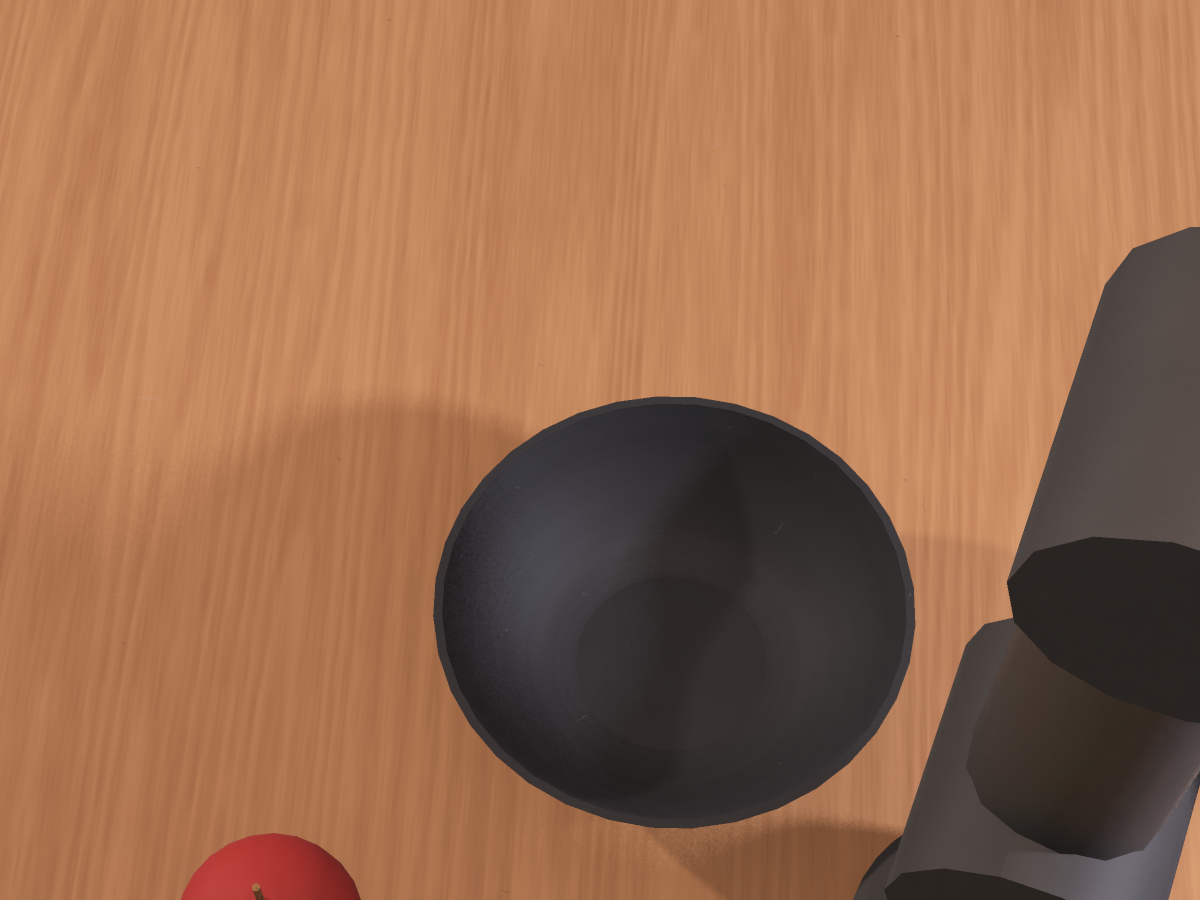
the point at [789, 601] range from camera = 88.7 centimeters
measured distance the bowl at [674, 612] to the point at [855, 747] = 10.3 centimeters
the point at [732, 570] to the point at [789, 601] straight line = 2.4 centimeters
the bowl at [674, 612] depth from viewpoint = 89.0 centimeters
